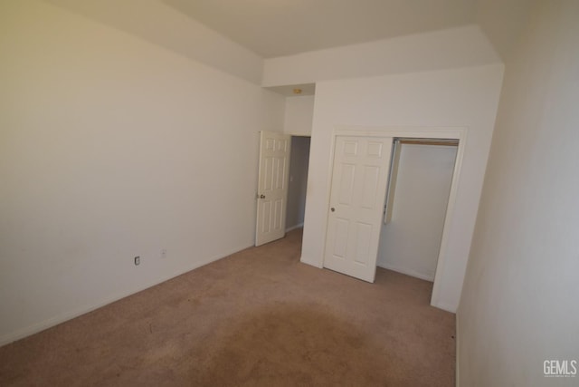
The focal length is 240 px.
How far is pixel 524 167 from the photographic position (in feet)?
4.29

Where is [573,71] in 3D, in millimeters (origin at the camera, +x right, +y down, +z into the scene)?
(1062, -457, 905)

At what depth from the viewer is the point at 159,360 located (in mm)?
1961

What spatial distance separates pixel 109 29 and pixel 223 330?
3022 mm

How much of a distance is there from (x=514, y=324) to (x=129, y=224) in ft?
10.5

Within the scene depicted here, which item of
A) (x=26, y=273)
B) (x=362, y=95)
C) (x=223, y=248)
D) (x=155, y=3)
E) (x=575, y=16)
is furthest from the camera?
(x=223, y=248)

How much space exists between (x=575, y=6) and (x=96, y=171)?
3371 mm

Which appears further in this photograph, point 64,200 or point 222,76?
point 222,76

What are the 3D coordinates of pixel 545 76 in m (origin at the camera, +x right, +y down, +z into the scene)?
(1.28, -0.58, 1.21)

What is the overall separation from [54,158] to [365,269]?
12.1 ft

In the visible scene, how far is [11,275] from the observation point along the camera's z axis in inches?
77.8

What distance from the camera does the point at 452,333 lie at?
250cm

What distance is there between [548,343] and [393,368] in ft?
5.38

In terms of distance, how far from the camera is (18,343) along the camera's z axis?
6.57 ft

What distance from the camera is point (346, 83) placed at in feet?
10.9

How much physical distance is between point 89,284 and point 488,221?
3.71 metres

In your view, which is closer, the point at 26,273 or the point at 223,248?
the point at 26,273

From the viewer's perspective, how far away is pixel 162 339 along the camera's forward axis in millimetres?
2176

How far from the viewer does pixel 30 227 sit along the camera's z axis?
6.67 ft

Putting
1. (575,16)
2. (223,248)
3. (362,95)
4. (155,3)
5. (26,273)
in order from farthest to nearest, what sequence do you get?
(223,248) > (362,95) > (155,3) > (26,273) > (575,16)

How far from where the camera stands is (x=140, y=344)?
6.88 ft

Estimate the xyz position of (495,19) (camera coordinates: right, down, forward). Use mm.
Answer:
(1677, -1416, 1971)

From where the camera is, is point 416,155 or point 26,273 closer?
point 26,273
